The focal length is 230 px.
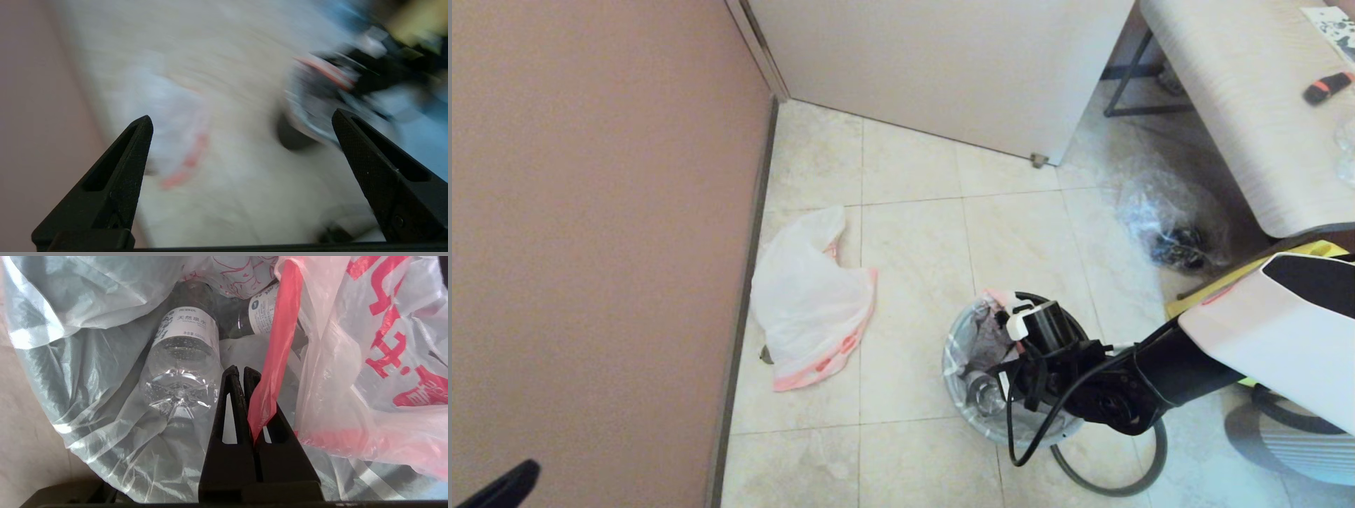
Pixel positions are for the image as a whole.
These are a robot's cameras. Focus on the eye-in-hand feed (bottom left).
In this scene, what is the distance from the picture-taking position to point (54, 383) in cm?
12.4

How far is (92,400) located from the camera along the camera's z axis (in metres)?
0.141

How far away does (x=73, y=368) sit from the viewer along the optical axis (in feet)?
0.431

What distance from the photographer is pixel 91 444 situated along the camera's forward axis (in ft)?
0.444

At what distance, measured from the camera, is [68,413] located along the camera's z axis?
130 mm

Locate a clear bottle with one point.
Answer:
[182,371]
